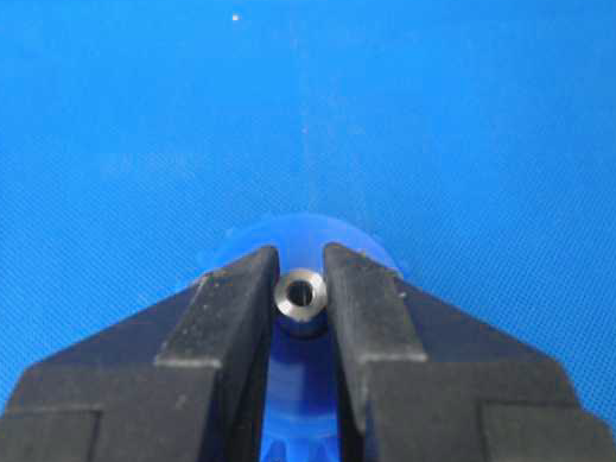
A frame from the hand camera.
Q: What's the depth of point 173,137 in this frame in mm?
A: 233
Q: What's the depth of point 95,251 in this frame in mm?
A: 217
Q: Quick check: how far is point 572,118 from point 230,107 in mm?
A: 106
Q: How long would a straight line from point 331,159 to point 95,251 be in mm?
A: 74
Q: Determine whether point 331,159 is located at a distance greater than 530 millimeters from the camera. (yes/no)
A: No
